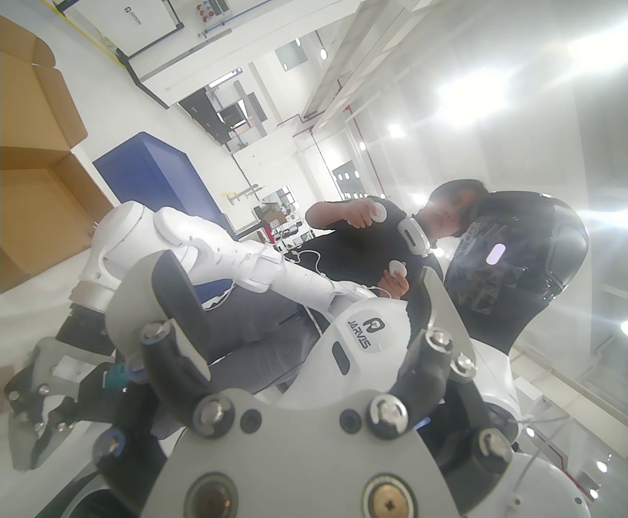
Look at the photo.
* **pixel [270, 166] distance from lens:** 6.40 m.
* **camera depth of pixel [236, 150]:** 6.15 m.
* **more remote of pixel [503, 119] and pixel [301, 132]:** Pixel [301, 132].
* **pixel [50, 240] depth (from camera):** 0.44 m.
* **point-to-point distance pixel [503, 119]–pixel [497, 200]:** 4.46 m.
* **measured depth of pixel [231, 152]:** 6.19 m.
